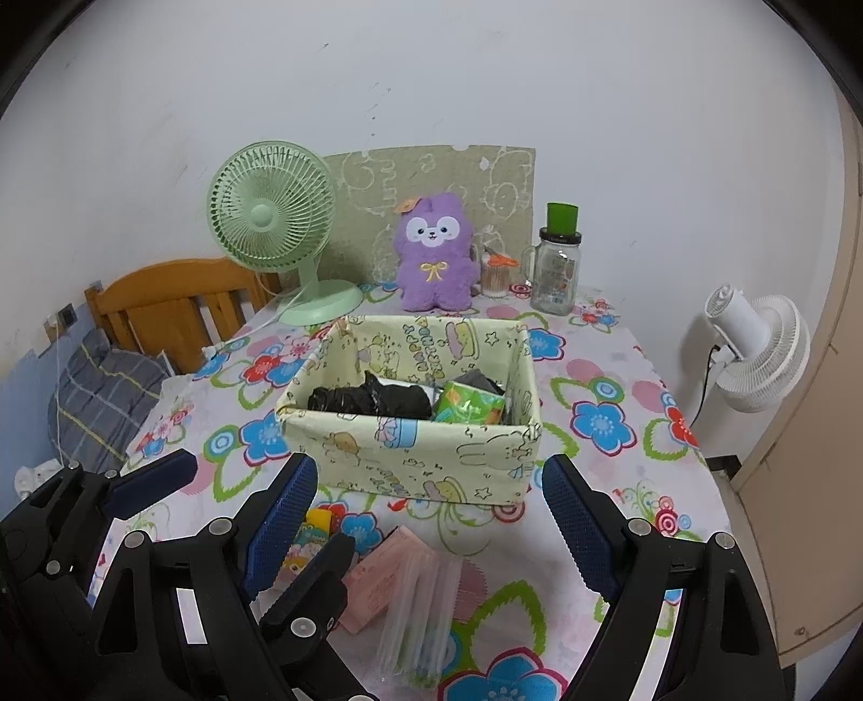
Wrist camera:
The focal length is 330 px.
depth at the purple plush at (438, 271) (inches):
21
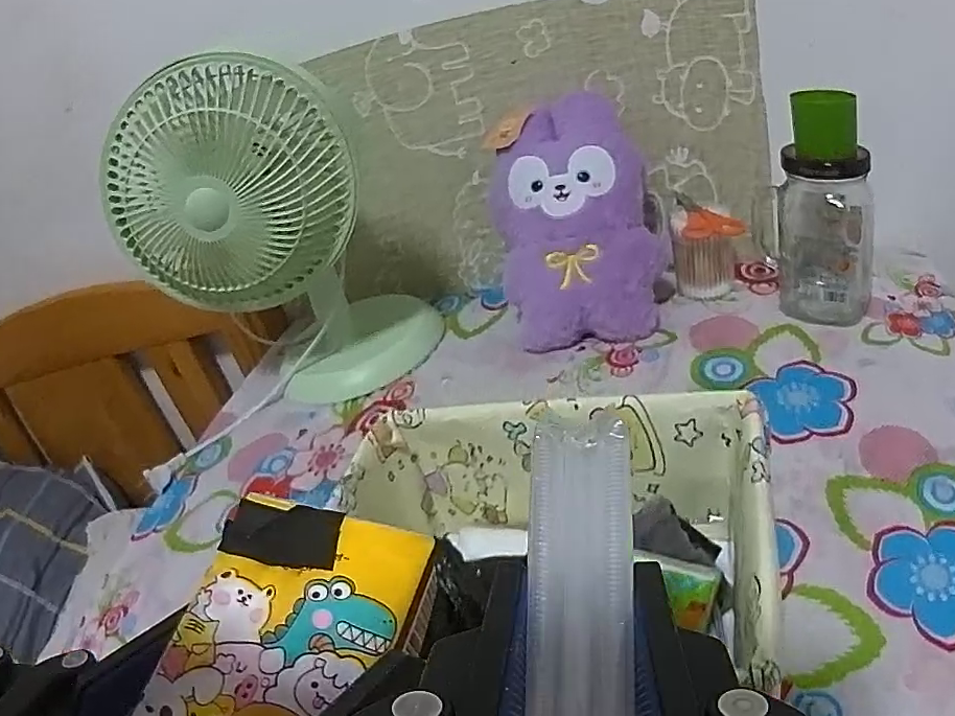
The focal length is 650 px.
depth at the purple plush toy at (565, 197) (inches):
20
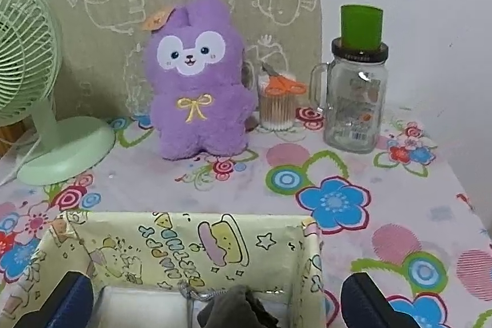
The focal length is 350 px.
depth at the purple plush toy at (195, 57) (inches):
17
